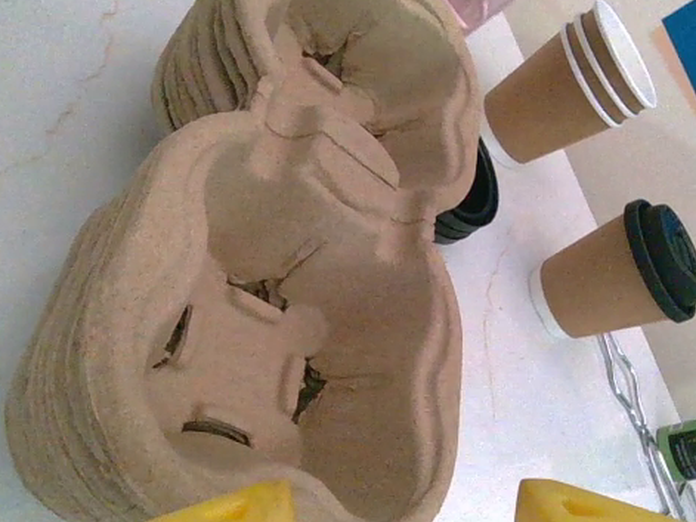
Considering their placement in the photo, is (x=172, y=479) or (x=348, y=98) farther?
(x=348, y=98)

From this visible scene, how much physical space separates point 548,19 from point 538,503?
2.261 ft

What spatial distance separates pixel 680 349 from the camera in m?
0.604

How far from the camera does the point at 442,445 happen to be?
0.523 ft

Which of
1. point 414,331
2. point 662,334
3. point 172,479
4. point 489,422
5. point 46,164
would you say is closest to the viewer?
point 172,479

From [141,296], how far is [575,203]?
52.2cm

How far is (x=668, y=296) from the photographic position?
0.350 metres

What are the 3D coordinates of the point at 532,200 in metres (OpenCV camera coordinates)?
(0.159, -0.052, 0.492)

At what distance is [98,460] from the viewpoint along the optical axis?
10.8 centimetres

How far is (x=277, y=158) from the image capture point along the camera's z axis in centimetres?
16.6

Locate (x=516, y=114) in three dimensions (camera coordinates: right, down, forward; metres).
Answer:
(0.129, -0.112, 0.442)

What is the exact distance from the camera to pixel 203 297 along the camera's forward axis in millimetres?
171

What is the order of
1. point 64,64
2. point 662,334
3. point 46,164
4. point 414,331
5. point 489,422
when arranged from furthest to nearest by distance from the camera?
point 662,334, point 489,422, point 64,64, point 46,164, point 414,331

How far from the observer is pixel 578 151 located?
0.652 m

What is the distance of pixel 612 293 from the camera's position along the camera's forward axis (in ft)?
1.229

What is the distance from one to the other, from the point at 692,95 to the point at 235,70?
571 mm

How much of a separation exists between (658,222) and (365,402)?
0.921 ft

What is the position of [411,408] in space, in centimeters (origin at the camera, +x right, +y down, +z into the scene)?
(1.8, 4.2, 16.2)

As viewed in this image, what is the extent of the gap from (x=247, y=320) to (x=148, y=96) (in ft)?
0.404

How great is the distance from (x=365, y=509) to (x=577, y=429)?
0.974 feet

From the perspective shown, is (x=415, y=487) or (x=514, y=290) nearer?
(x=415, y=487)

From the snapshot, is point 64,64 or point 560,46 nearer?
point 64,64

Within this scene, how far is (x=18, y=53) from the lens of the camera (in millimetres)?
218
